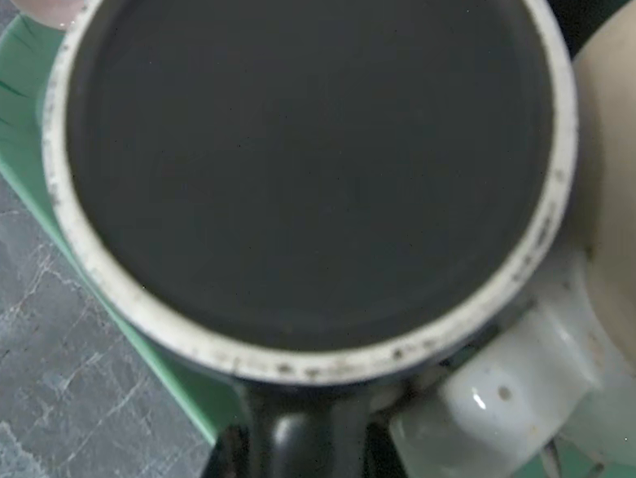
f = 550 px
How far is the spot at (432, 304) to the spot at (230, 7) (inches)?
2.1 inches
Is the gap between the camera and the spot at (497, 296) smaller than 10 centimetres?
Yes
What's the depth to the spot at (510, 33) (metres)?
0.081 metres
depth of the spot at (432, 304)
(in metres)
0.071 metres
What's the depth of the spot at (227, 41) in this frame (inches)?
3.3 inches
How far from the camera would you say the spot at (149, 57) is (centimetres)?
8.2 centimetres
